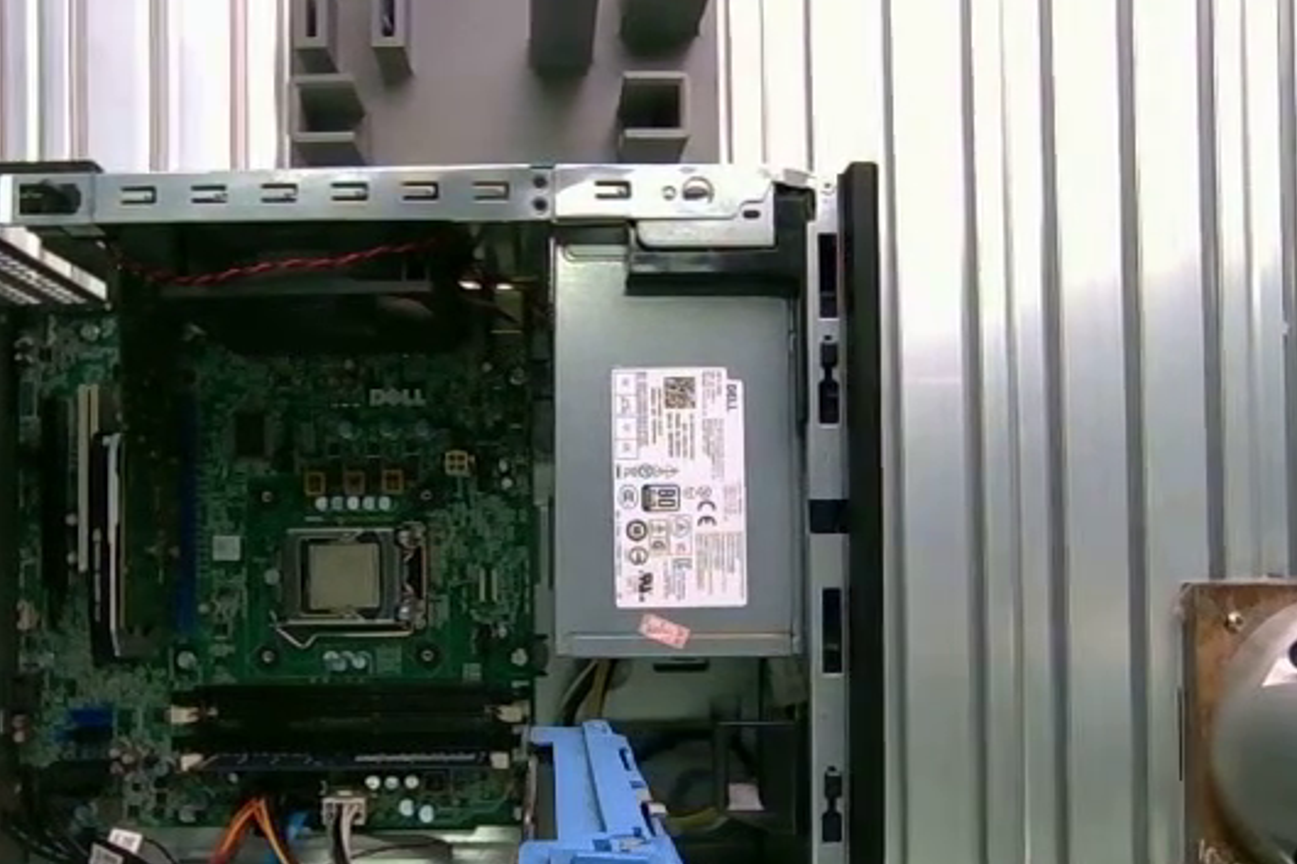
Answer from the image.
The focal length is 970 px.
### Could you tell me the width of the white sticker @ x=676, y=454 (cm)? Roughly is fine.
Somewhere near 4 centimetres.

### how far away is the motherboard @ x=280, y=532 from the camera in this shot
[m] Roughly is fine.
It's about 0.45 metres away.

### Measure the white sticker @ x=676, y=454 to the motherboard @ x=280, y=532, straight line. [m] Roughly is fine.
Around 0.22 metres.

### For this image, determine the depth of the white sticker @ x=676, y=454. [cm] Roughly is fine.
I'd say 31 centimetres.

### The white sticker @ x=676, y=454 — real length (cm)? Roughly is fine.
I make the white sticker @ x=676, y=454 about 8 centimetres.

